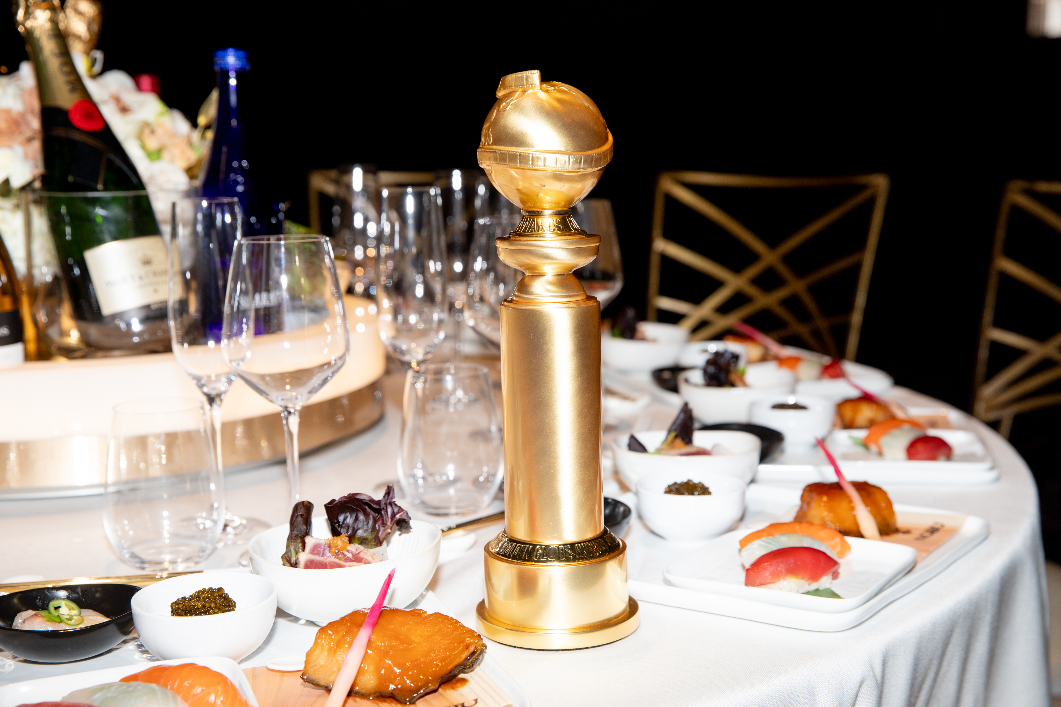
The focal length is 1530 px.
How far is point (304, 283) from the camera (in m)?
0.873
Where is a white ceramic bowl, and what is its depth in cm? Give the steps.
Position in the image: (347, 581)
Edge pixels: (256, 572), (436, 564)
Apparent size = √((436 − 256)² + (572 − 564)²) = 180 px
Actual size ≈ 9.4 cm
Distance = focal length × actual size ÷ apparent size = 1530 × 9.4 ÷ 180 = 79.9 cm
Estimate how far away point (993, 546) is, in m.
0.917
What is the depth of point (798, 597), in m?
0.800
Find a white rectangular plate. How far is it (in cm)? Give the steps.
Position in the image: (810, 618)
Edge pixels: (631, 596), (982, 542)
Apparent size = √((982 − 631)² + (596 − 542)²) = 355 px
Actual size ≈ 19.2 cm
Distance = focal length × actual size ÷ apparent size = 1530 × 19.2 ÷ 355 = 82.7 cm
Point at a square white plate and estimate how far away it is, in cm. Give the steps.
Position in the image: (850, 581)
Edge pixels: (663, 572), (909, 570)
Apparent size = √((909 − 663)² + (572 − 570)²) = 246 px
Actual size ≈ 13.8 cm
Distance = focal length × actual size ÷ apparent size = 1530 × 13.8 ÷ 246 = 85.8 cm
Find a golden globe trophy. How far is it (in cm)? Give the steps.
Position in the image: (553, 381)
Edge pixels: (536, 71), (557, 648)
Apparent size = √((557 − 536)² + (648 − 71)²) = 577 px
Actual size ≈ 29.5 cm
Distance = focal length × actual size ÷ apparent size = 1530 × 29.5 ÷ 577 = 78.2 cm
